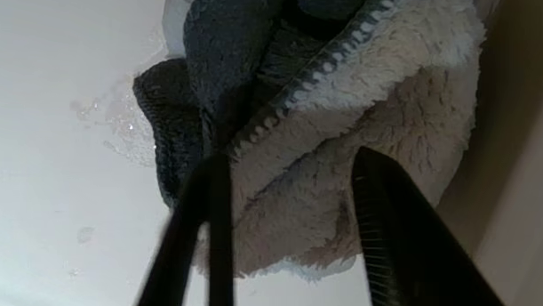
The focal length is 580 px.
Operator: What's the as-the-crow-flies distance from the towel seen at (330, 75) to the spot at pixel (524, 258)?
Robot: 80mm
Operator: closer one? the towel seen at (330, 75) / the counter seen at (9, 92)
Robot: The towel
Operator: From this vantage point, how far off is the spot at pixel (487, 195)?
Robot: 162mm
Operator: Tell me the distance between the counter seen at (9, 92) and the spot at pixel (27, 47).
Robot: 20mm
